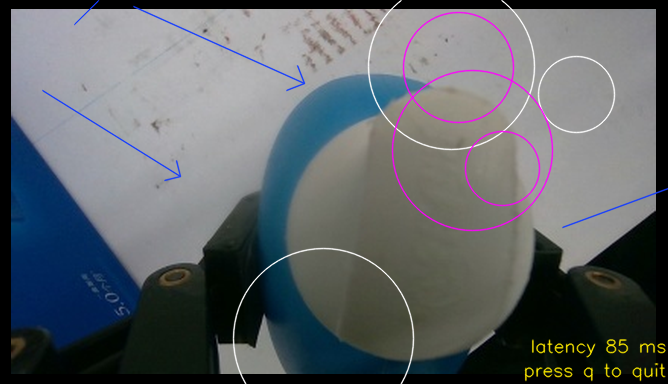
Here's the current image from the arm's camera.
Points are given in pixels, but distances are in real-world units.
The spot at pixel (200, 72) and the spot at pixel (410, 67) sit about 149 millimeters from each other.
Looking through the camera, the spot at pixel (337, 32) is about 236 millimeters away.
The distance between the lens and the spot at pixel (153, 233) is 228 millimeters.
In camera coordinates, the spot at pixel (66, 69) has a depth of 231 millimeters.
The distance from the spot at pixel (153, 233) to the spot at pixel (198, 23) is 152 millimeters.
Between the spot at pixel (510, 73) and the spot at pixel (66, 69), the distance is 317 millimeters.
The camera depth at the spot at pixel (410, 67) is 237 millimeters.
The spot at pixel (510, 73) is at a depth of 238 millimeters.
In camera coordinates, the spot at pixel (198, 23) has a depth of 234 millimeters.
